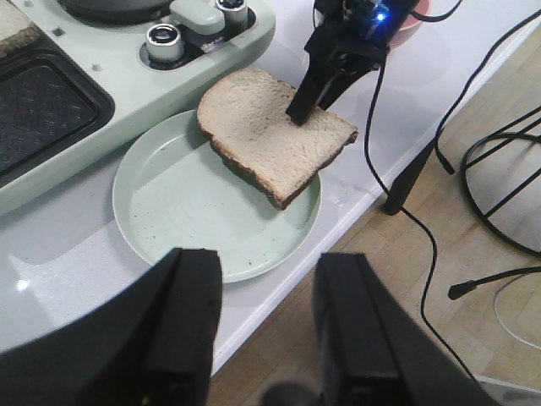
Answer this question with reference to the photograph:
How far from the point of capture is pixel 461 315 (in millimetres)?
1186

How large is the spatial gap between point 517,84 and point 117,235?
5.940 feet

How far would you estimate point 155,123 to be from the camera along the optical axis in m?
0.399

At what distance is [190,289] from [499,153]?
1.636m

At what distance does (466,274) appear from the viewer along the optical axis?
1.253 meters

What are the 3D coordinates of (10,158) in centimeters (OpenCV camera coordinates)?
(-20.6, -2.0, 33.0)

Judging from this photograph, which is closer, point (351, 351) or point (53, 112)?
point (351, 351)

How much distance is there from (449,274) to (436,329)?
0.177m

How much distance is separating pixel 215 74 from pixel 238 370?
88.7 cm

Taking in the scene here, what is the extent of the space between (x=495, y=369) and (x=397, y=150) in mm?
982

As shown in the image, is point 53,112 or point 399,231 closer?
point 53,112

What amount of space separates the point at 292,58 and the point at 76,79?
243mm

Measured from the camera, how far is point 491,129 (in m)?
1.561

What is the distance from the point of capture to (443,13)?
0.563 metres

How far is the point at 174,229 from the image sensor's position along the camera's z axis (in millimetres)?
365

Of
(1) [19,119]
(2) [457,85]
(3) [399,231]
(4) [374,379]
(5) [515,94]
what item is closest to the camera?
(4) [374,379]

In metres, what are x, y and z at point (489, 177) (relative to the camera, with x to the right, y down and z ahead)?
(0.750, -0.024, 1.439)

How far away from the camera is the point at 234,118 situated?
0.393 meters

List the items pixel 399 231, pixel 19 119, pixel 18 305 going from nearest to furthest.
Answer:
pixel 18 305 → pixel 19 119 → pixel 399 231

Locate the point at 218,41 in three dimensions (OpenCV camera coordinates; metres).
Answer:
(-0.053, -0.143, 0.419)

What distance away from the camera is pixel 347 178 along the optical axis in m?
0.411

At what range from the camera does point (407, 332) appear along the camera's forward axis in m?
0.081

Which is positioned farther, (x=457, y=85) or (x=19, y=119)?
(x=457, y=85)
